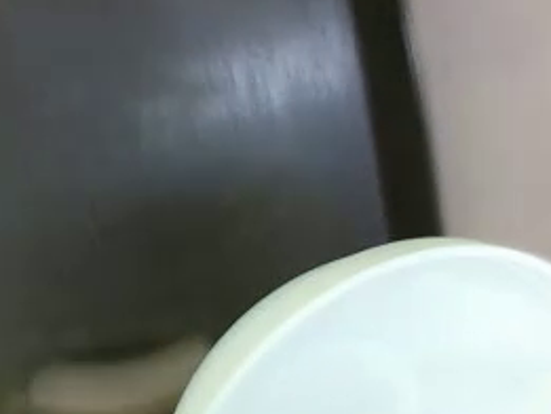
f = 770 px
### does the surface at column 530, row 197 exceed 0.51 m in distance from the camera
No

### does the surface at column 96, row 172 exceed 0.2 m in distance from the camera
Yes

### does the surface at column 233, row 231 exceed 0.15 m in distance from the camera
Yes

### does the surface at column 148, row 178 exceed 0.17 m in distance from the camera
Yes

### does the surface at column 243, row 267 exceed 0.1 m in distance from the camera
Yes

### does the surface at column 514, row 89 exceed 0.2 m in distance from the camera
Yes

